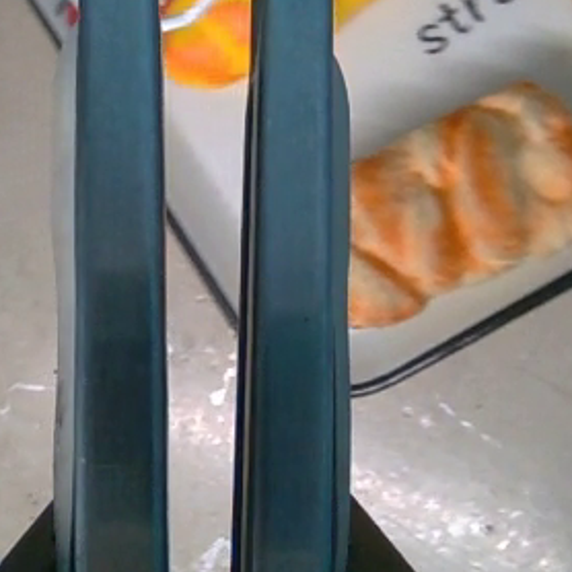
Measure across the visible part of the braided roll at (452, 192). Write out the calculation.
True size: about 5.5 cm
Endpoints: (422, 127), (491, 276)
Size in the image = sqrt((491 - 422)^2 + (276 - 127)^2) = 164 px
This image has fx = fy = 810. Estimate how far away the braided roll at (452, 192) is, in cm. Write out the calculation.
Distance = focal length * true size / size in the image = 810 * 5.5 / 164 = 27.2 cm
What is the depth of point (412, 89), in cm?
30.9
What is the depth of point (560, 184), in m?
0.257
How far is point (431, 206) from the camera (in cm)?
26.9
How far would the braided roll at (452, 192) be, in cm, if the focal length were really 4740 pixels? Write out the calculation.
Distance = focal length * true size / size in the image = 4740 * 5.5 / 164 = 159.0 cm
